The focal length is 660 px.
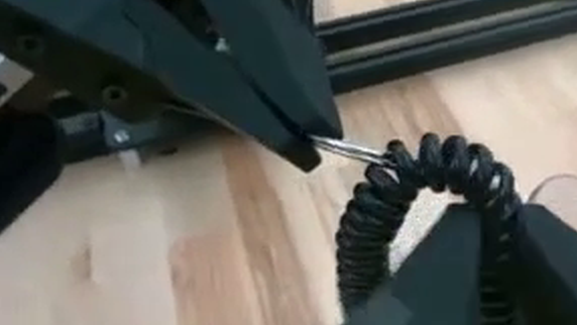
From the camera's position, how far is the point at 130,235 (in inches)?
17.26

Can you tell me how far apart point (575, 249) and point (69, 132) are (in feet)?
1.454

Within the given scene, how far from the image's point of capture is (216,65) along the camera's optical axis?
0.140 m

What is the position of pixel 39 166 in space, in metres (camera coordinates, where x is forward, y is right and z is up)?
(0.195, -0.065, 0.000)

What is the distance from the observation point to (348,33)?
0.535m

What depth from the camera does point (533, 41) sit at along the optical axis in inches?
20.46

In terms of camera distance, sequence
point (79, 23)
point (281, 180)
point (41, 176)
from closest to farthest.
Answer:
point (79, 23)
point (41, 176)
point (281, 180)

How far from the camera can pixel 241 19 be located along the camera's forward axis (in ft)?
0.452

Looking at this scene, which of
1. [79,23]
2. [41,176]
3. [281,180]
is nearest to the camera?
[79,23]

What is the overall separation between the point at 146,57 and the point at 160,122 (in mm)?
349

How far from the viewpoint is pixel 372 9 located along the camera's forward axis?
0.580 metres

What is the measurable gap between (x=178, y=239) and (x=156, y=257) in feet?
0.054

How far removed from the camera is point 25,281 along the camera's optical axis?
0.426 meters

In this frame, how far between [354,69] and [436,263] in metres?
0.432

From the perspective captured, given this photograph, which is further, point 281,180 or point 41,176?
point 281,180

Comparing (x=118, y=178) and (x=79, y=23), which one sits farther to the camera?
(x=118, y=178)

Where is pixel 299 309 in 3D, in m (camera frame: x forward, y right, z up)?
(0.378, 0.008, -0.081)

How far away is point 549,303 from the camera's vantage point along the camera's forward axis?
0.078 meters

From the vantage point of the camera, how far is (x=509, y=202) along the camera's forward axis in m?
0.105

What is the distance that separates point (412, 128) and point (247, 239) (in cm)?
14.2

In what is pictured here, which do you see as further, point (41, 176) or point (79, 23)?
point (41, 176)

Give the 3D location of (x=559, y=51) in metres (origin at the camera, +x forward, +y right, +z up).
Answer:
(0.509, 0.224, 0.091)

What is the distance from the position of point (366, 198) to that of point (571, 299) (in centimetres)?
5.5
